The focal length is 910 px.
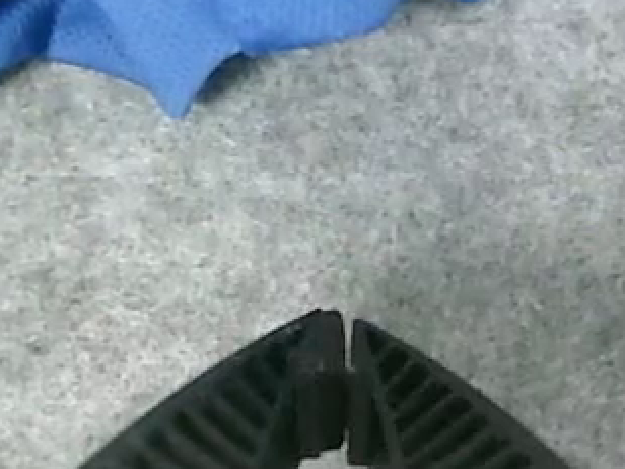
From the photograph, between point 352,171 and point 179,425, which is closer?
point 179,425

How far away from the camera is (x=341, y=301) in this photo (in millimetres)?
140

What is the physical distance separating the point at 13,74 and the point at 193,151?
0.104ft

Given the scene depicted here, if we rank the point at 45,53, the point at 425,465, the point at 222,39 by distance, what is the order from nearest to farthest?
the point at 425,465 < the point at 222,39 < the point at 45,53

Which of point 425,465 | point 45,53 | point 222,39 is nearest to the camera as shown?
point 425,465

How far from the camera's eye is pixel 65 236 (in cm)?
14.7

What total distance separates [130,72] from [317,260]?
41 mm

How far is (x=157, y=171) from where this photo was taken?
0.476ft

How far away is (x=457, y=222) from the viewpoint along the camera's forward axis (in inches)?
5.40

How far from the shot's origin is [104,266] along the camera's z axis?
146mm

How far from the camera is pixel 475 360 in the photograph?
13.6 cm

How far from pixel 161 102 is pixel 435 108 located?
41 millimetres

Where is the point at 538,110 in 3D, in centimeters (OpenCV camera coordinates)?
(3.4, -1.9, 13.6)

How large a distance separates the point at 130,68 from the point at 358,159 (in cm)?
3.8

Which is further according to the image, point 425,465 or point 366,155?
point 366,155

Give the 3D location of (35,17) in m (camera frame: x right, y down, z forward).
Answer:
(-0.042, -0.033, 0.142)

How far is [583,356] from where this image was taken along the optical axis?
0.133 metres

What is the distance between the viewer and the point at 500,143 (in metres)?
0.137

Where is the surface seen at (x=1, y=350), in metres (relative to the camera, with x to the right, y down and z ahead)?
(-0.048, 0.018, 0.148)

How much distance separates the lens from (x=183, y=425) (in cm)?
10.6

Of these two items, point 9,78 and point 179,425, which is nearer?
point 179,425

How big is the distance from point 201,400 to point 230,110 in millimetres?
51

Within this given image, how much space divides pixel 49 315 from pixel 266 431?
0.054 m
